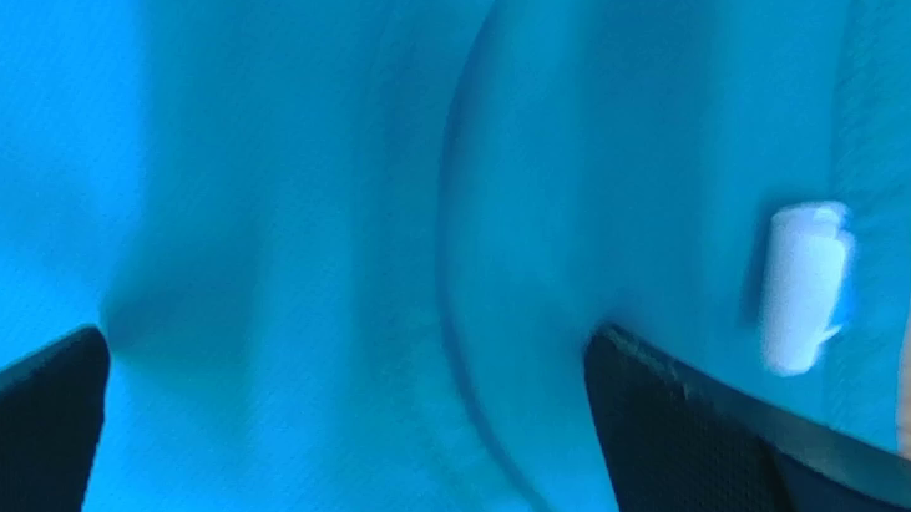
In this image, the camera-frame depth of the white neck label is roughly fourteen centimetres.
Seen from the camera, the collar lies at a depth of fourteen centimetres.
